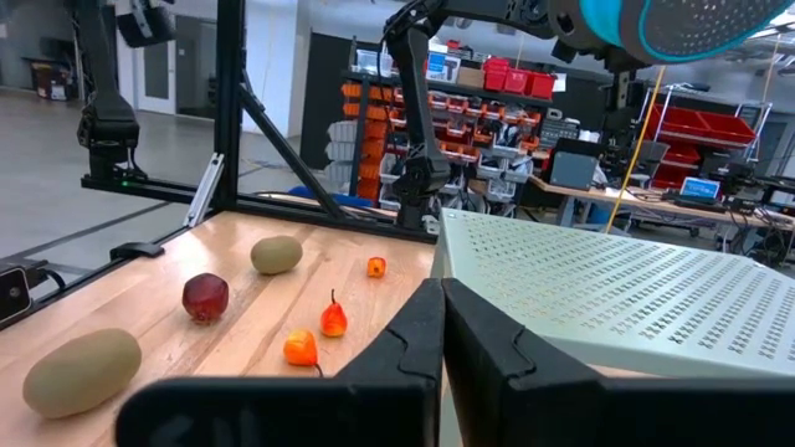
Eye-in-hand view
the brown-green kiwi at x=87, y=370 offset from the gripper tips along pointing direction (meters) = 0.131
side offset from the jaws to the brown-green kiwi at x=87, y=370 (meters) = left 0.232
